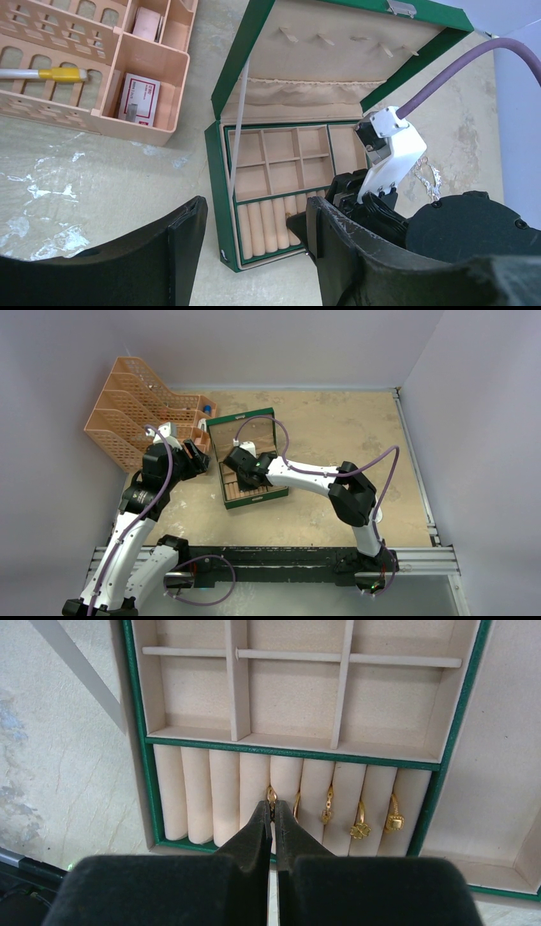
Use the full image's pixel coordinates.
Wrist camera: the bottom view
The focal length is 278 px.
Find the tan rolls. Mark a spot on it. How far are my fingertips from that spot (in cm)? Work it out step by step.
Where the fingertips would meet: pixel (272, 806), depth ≈ 15.0 cm
Tan rolls: pixel (198, 804), depth ≈ 15.7 cm
Ahead = object depth − fingertip depth = 15.7 − 15.0 = 0.7 cm
Right of the fingertips ≈ -4.2 cm
Down from the fingertips ≈ 0.0 cm
Distance = √(ahead² + right² + down²) = √(0.7² + (-4.2)² + 0.0²) = 4.3 cm
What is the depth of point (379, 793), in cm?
13.5
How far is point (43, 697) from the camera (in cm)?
21.0
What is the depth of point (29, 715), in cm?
21.8
